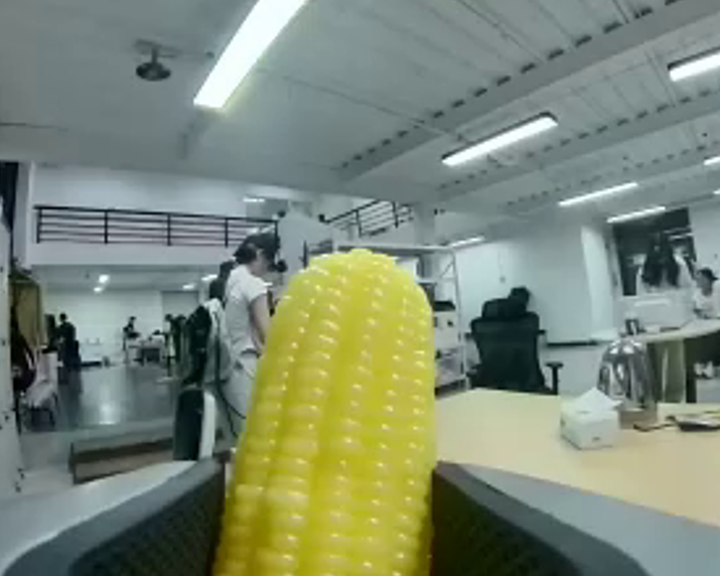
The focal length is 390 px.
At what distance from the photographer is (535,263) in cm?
548.0

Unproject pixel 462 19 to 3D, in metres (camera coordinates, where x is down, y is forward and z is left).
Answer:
(-1.704, 2.182, -0.676)

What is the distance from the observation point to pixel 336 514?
0.074 meters

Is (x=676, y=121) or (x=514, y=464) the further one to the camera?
(x=676, y=121)

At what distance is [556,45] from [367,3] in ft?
4.853

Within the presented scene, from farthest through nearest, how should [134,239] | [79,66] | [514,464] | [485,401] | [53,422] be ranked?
[134,239] > [53,422] > [79,66] > [485,401] > [514,464]

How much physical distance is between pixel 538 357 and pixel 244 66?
273.9cm

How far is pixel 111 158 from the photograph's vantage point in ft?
10.038

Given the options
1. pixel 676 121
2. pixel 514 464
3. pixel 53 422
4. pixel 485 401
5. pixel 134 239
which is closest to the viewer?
pixel 514 464

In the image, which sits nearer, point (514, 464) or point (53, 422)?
point (514, 464)

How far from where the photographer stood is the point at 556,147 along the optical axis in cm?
436.5

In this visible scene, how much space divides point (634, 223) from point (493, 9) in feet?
13.427

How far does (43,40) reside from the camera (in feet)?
5.596

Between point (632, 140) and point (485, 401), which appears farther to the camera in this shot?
point (632, 140)

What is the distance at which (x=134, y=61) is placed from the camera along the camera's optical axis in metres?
2.138

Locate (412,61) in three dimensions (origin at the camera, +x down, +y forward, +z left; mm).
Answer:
(-1651, 2621, -401)

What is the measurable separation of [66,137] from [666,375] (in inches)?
210.57

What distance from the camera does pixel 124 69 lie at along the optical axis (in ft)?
7.184

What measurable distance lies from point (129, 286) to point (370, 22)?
4.900m

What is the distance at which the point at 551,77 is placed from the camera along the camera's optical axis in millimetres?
2627

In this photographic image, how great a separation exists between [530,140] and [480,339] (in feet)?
8.685

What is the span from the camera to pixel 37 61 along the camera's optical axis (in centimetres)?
186.4

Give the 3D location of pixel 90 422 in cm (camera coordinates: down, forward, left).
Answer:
(124.1, 299.6, 239.2)
